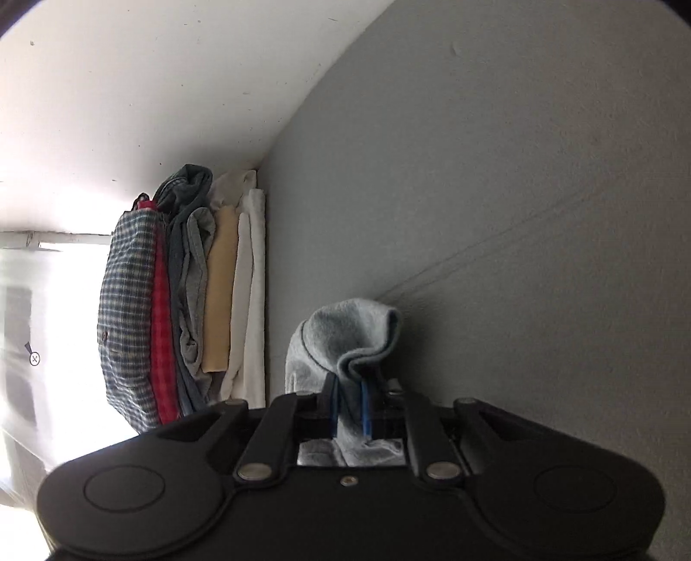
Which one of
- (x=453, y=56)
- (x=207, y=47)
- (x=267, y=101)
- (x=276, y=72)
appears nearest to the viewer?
(x=453, y=56)

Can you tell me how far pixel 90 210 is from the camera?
0.422 m

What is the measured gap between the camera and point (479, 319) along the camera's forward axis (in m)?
0.120

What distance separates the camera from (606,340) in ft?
0.251

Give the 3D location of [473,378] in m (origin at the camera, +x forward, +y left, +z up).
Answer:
(0.121, -0.048, -0.031)

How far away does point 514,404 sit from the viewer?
0.104 m

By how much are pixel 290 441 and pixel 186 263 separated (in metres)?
0.315

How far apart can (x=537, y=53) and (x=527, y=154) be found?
0.164ft

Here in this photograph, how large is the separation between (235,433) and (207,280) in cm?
29.3

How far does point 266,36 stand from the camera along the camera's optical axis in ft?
0.598

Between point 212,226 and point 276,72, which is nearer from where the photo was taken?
point 276,72

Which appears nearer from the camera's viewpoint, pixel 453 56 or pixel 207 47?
pixel 453 56

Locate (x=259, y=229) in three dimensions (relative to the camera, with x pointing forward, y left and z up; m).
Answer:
(0.344, 0.105, 0.079)

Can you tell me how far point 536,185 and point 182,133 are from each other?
360 millimetres

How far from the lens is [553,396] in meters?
0.091

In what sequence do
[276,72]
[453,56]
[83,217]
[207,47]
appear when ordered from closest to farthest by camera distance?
[453,56]
[207,47]
[276,72]
[83,217]

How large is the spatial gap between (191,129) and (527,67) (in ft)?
1.104

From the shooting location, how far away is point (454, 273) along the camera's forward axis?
0.433 feet

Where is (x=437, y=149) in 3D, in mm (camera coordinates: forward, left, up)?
(139, -40, 73)

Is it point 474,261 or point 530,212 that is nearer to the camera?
point 530,212

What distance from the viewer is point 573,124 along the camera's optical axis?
82 mm

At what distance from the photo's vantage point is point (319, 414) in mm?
93

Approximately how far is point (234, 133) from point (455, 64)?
0.908 ft
